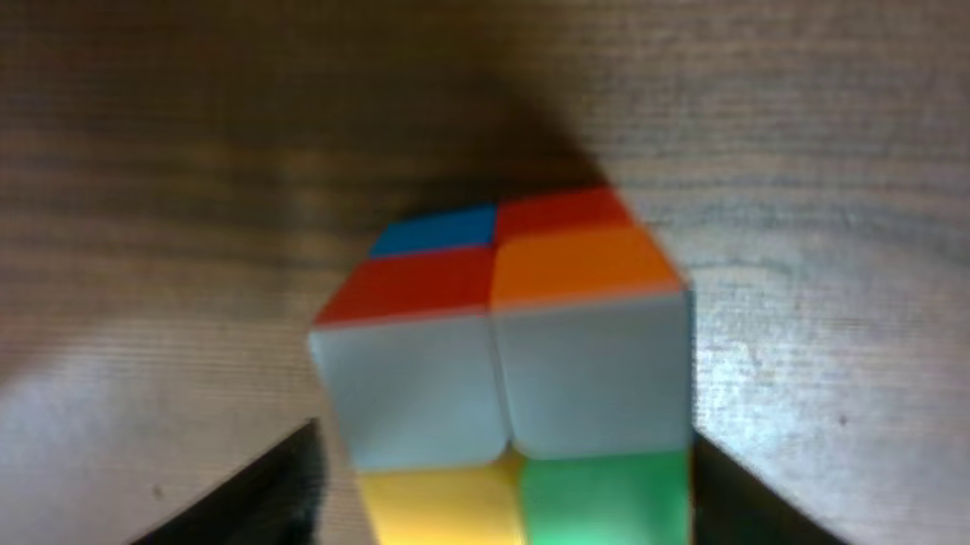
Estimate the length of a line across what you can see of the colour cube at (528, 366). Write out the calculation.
True size ≈ 4.9 cm
Opposite edges: (317, 366), (691, 366)
Size in pixels = 691 - 317 = 374 px
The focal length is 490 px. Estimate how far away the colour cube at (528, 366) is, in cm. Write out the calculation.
Distance from the camera = focal length · true size / size in pixels = 490 · 4.9 / 374 = 6.4 cm
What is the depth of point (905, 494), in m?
0.130
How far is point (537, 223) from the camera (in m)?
0.091
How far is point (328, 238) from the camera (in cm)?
11.5
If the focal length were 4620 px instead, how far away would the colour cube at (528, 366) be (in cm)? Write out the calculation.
Distance from the camera = focal length · true size / size in pixels = 4620 · 4.9 / 374 = 60.5 cm
